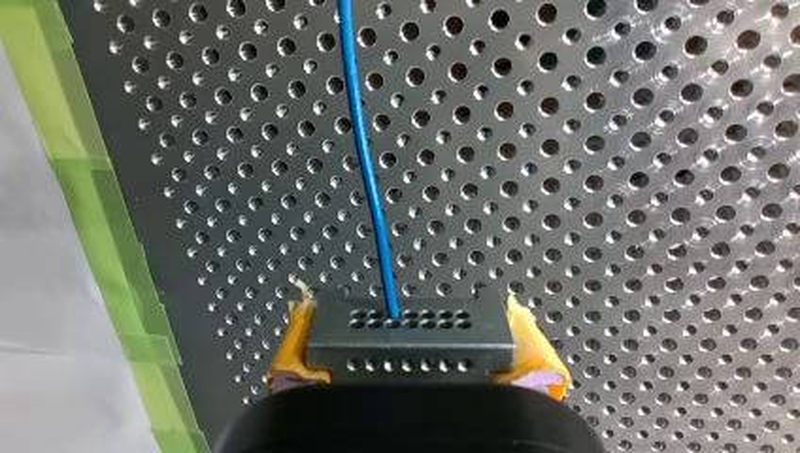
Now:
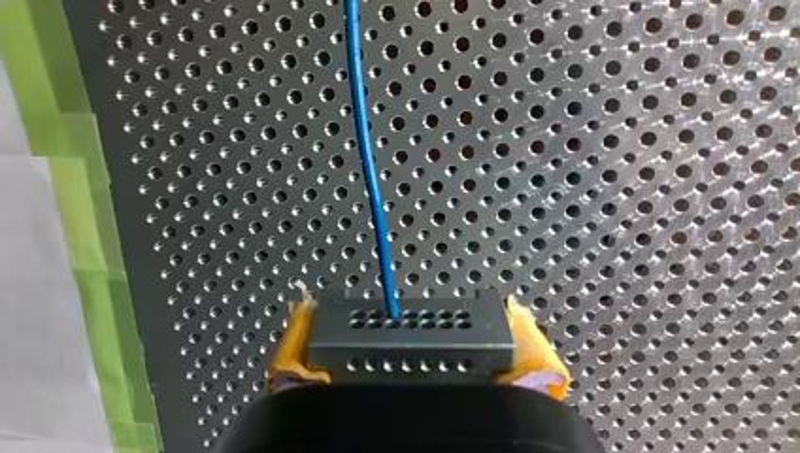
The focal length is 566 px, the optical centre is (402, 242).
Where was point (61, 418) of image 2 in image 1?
[67, 331]
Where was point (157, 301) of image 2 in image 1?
[151, 193]
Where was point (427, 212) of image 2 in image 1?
[486, 58]
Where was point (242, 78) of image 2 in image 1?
out of view
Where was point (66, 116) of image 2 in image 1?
out of view
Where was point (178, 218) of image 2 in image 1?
[162, 84]
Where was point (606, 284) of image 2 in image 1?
[734, 150]
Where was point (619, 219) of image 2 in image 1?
[763, 55]
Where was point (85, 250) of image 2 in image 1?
[58, 132]
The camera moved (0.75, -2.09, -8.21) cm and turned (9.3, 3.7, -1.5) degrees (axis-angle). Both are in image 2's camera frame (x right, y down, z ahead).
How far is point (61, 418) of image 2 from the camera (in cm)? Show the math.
In image 1: (67, 331)
Lens distortion: small
Corrected for the turn = (67, 331) rotated by (-9.3, -3.7, 1.5) degrees = (-3, 424)
Disparity in x = -3 - 61 = -64 px
Pixels from centre = -3 - 402 = -405 px
Depth = (focal length * move right - pixels from centre * move ahead) / disparity = (566 * 0.75 - (-405) * (-8.21)) / (-64) = (424.5 - 3325.05) / (-64) = -2900.55 / (-64) = 45.3 cm
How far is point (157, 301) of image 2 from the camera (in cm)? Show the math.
In image 1: (151, 193)
Lens distortion: small
Corrected for the turn = (151, 193) rotated by (-9.3, -3.7, 1.5) degrees = (107, 278)
Disparity in x = 107 - 157 = -50 px
Pixels from centre = 107 - 402 = -295 px
Depth = (focal length * move right - pixels from centre * move ahead) / disparity = (566 * 0.75 - (-295) * (-8.21)) / (-50) = (424.5 - 2421.95) / (-50) = -1997.45 / (-50) = 39.9 cm
